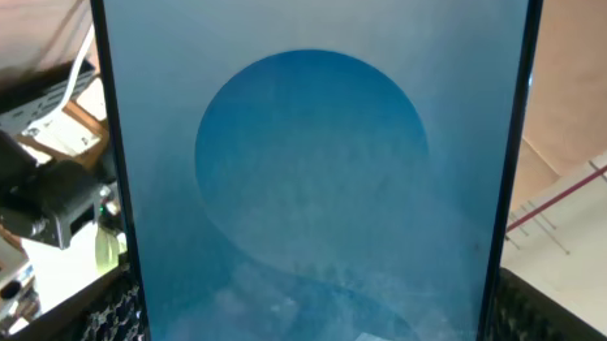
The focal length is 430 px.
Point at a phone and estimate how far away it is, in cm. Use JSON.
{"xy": [318, 29], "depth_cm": 7.0}
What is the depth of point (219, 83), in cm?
7.3
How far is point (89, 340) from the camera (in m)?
0.072
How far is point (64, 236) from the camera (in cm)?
43.8
